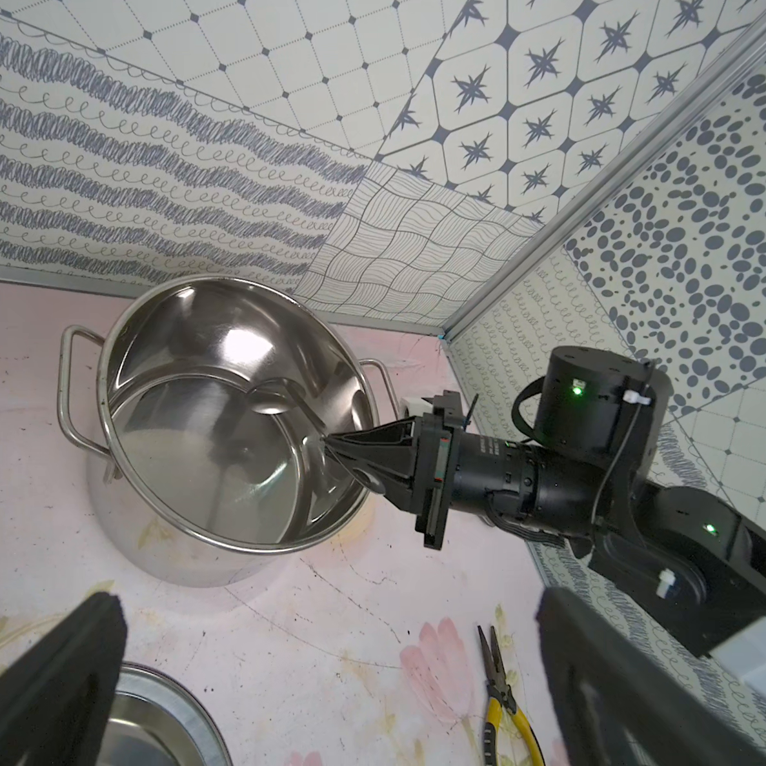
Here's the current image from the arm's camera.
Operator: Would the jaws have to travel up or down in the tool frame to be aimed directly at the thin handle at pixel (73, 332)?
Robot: Down
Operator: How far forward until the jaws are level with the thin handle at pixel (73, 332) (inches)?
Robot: About 9.9 inches
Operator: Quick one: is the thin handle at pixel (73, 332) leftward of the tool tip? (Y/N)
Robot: Y
